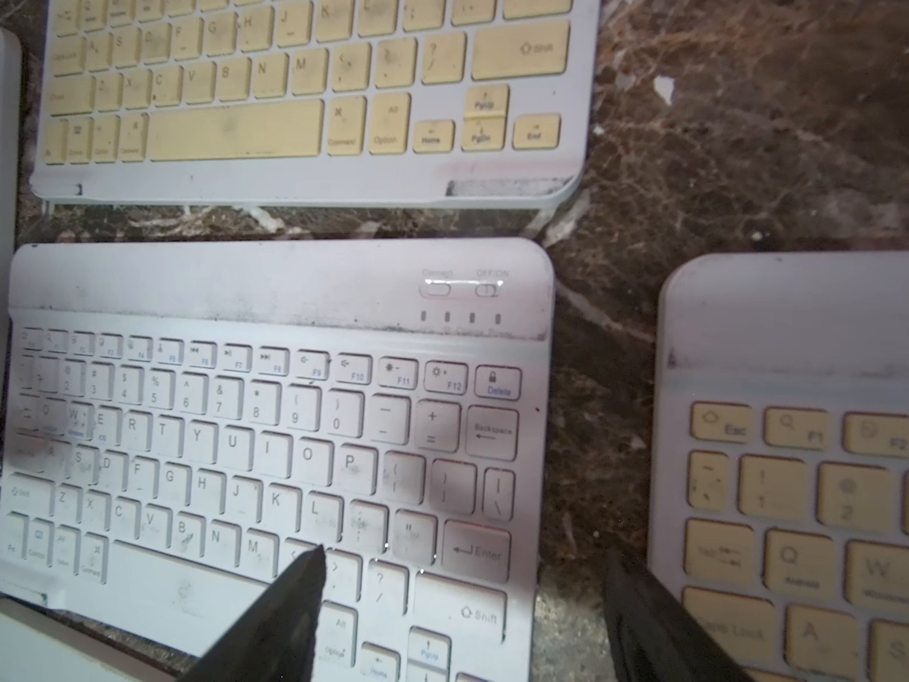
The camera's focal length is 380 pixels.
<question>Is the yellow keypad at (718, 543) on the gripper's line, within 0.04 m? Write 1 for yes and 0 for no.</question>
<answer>0</answer>
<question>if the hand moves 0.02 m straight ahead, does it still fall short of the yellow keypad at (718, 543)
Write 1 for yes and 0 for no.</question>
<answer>0</answer>
